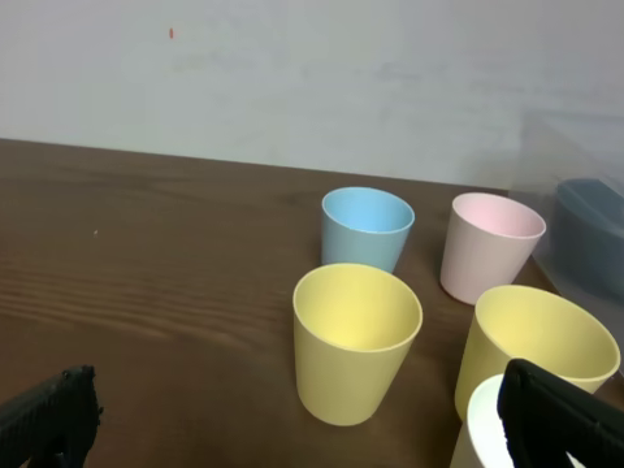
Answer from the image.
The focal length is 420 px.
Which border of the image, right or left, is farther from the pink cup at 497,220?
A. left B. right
A
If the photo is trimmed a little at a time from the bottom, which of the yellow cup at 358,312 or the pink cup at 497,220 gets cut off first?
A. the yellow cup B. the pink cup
A
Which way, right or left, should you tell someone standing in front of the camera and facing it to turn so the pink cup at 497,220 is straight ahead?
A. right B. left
B
